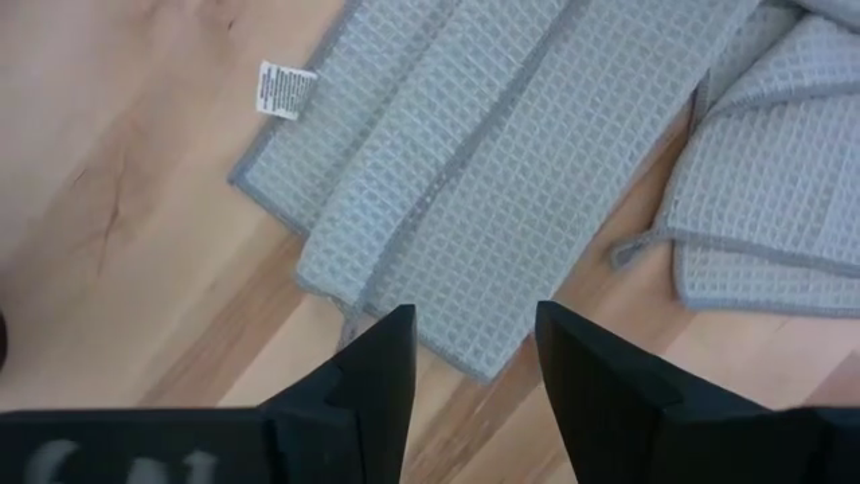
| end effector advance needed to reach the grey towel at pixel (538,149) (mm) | 135 |
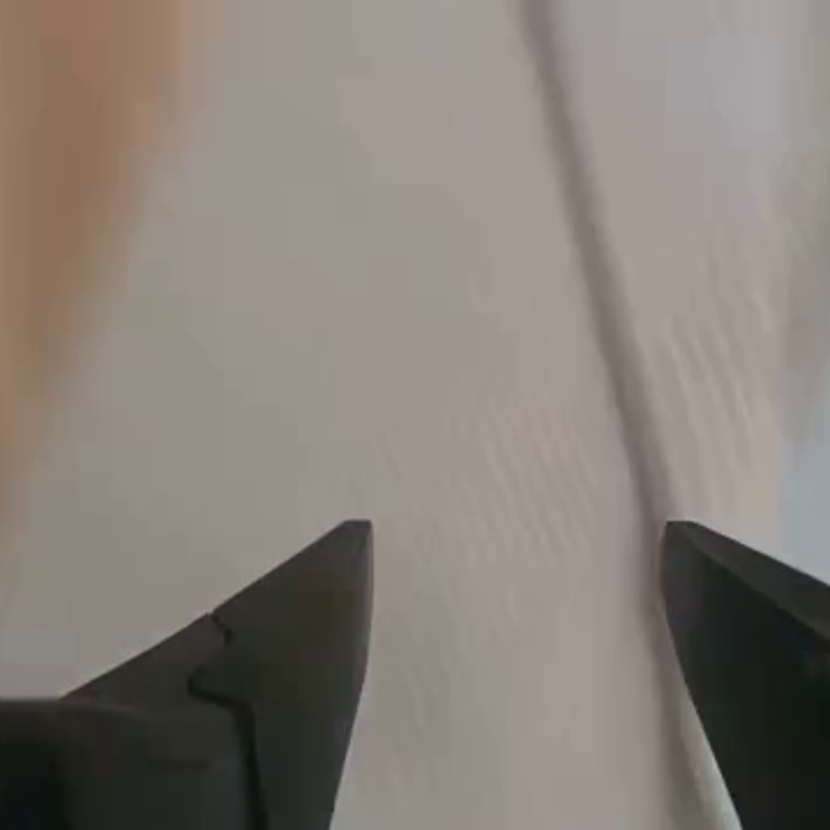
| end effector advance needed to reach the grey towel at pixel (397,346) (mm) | 75 |
